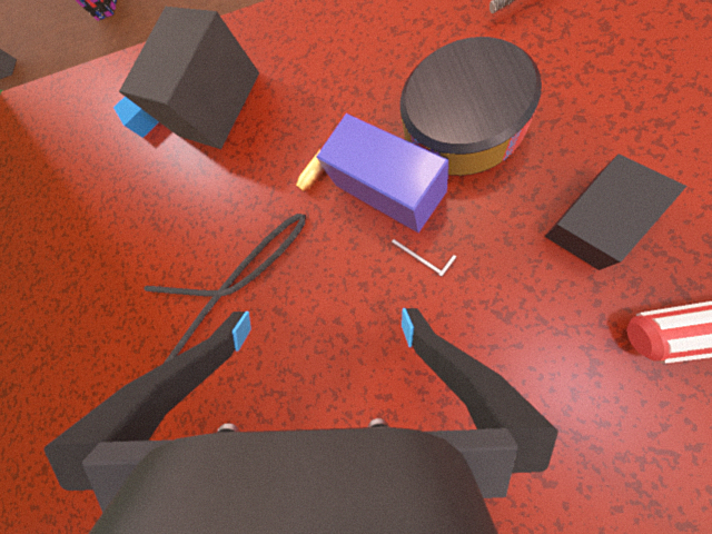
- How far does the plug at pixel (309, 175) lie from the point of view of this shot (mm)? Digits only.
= 229
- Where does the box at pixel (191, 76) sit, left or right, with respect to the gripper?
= left
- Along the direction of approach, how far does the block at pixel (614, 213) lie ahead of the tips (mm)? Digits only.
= 21
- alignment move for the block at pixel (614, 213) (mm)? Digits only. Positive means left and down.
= [-156, -49]
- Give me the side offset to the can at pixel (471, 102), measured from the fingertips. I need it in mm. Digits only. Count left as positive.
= -89
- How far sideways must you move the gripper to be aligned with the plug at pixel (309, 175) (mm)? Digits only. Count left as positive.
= 17
